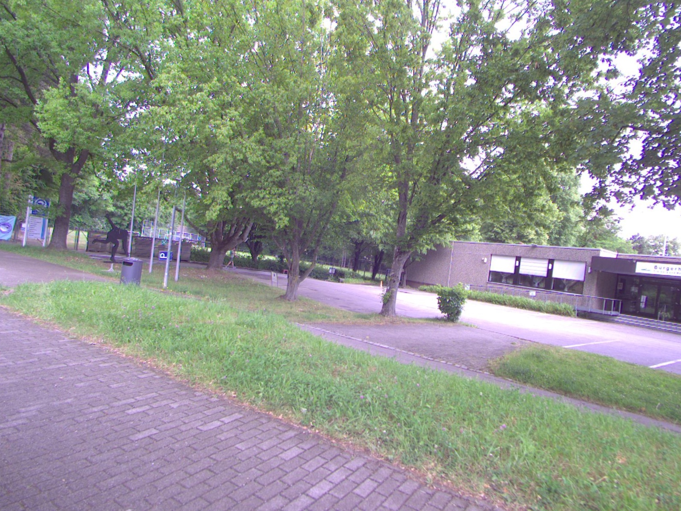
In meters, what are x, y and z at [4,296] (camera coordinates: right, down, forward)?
(-6.01, 0.71, 7.88)

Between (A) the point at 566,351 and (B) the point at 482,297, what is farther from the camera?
(B) the point at 482,297

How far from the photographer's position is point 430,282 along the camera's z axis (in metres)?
38.0

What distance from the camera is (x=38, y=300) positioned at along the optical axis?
7208 mm

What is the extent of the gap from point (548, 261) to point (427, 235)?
1848 centimetres

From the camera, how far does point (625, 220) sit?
8.14 m

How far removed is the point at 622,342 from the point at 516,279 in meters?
14.7

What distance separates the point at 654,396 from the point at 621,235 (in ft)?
247

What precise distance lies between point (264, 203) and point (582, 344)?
12.3m

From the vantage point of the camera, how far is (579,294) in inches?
1059

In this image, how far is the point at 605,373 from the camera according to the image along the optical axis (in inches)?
398

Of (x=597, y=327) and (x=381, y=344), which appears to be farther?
(x=597, y=327)

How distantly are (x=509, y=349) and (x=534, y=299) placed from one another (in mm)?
19707

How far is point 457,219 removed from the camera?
43.4 feet

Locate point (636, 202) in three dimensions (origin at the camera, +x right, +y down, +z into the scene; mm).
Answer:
(6492, -1130, 8871)

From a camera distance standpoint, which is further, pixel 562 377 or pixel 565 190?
pixel 565 190

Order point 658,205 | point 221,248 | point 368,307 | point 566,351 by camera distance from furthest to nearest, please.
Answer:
point 221,248 → point 368,307 → point 566,351 → point 658,205

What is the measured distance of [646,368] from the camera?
36.7 ft

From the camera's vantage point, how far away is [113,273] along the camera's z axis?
18.4m

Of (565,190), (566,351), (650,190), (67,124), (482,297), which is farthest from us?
(482,297)

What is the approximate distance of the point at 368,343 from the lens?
35.4 ft

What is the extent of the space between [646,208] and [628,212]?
0.48m

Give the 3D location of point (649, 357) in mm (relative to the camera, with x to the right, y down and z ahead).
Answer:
(10352, 3281, 13406)
